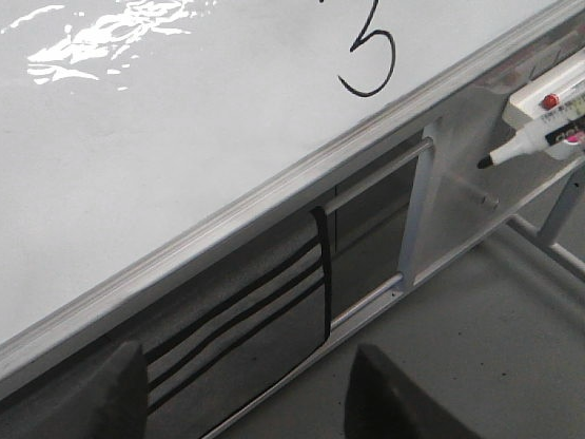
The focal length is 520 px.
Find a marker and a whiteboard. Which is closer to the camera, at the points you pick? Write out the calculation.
Marker: pixel (560, 123), depth ≈ 53.2 cm
Whiteboard: pixel (82, 129), depth ≈ 29.9 cm
Compare the depths: 29.9 < 53.2
Closer: whiteboard
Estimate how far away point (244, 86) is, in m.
0.33
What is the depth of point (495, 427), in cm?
103.3
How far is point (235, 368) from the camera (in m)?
0.57
